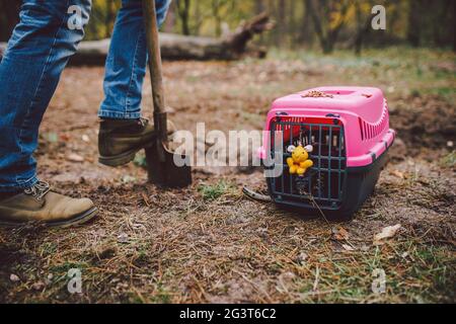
**Tell me the distance from the camera to the fallen leaf at (386, 234). (in feet) Round it.**
Around 5 feet.

**Give me the range from the camera to point (52, 43). (in feet) Round it.**
The depth is 5 feet.

**Of the two, the dark grey carrier base and the brown leather boot at (125, 140), which is closest to the camera?**
It's the dark grey carrier base.

**What's the as-the-crow-flies distance from the fallen leaf at (386, 234) to the brown leather boot at (125, 140), in feet? Round it.**
3 feet

**What's the range from the camera to the shovel blade, in feet? Round it.**
That's 6 feet.

**Which has the larger depth value, point (215, 144) or the boot sole at (119, 158)?**
Point (215, 144), it's more distant.

**Range to point (136, 216), in feet? Round it.**
5 feet or so.

**How far does point (110, 275) lie from the point of view of this shot, in feet? Round it.**
Close to 4 feet.

